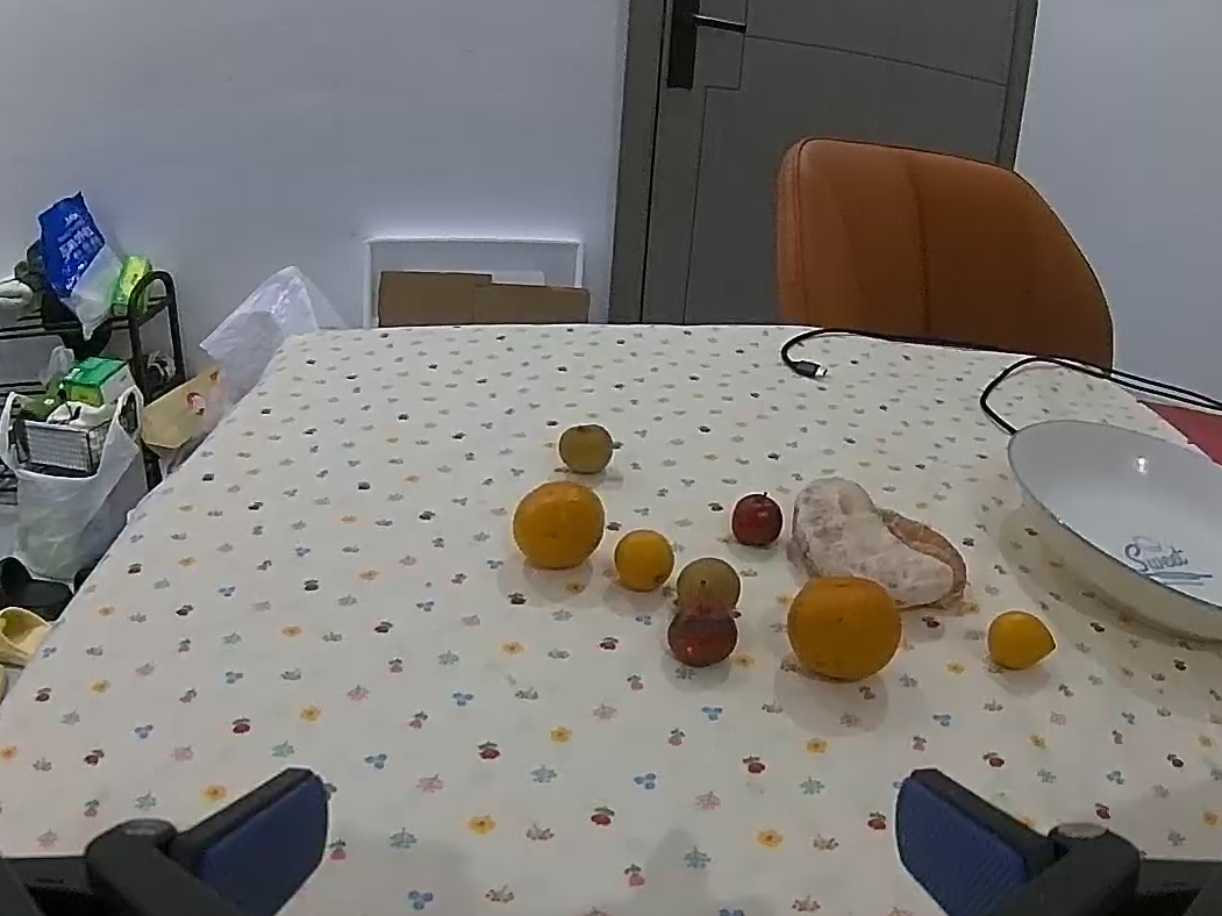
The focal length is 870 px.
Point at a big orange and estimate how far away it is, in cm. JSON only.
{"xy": [557, 522], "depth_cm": 36.4}
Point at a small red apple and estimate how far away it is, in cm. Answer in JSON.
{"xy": [757, 516], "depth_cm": 39.9}
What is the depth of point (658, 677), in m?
0.325
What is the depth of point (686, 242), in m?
1.775
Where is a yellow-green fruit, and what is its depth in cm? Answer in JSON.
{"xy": [583, 443], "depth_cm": 44.5}
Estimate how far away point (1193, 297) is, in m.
1.151
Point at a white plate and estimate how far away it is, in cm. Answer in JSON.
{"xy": [1151, 522], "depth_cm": 44.9}
